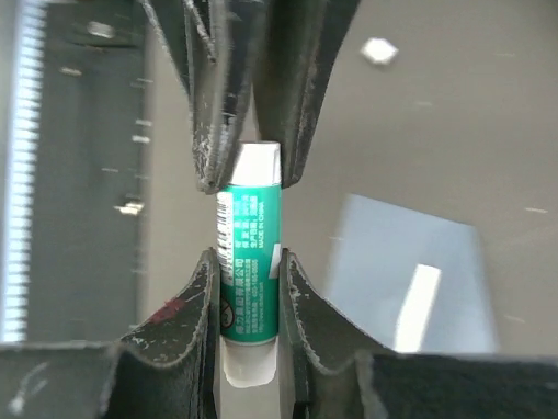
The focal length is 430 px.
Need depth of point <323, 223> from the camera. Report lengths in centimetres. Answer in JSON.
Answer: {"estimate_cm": 43.5}
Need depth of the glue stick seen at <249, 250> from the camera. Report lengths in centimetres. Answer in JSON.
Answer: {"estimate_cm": 12.2}
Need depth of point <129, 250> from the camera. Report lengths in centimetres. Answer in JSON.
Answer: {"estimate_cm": 41.8}
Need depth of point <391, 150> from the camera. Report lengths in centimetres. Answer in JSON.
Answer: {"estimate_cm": 44.6}
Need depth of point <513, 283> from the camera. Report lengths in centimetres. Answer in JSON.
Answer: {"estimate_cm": 44.4}
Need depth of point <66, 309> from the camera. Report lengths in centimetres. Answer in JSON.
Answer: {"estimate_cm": 40.7}
